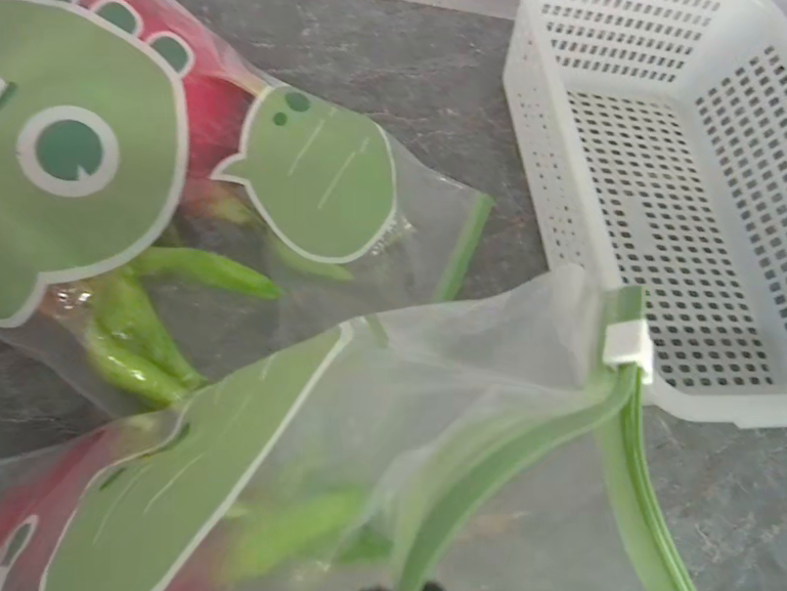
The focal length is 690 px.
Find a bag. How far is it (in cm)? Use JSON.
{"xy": [136, 204], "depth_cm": 34.3}
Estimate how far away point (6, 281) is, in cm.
32.2
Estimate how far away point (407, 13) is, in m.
0.604
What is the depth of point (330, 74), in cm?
54.2
